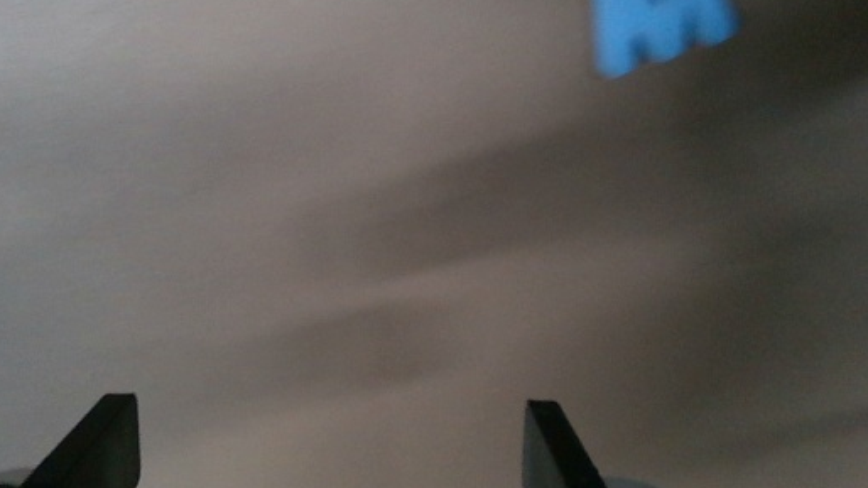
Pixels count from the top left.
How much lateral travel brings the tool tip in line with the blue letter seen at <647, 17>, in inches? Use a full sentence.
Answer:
The arm's lateral step to align the jaws with the blue letter seen at <647, 17> is 3.6 in to the right.
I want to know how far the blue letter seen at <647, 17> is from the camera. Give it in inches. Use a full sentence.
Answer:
The z-distance from the camera to the blue letter seen at <647, 17> is 7.6 in.
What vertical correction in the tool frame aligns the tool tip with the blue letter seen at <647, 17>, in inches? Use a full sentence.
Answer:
To line the gripper up with the blue letter seen at <647, 17> in its own frame, it must move 4.3 in up.
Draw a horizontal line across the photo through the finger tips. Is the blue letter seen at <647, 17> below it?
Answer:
No.
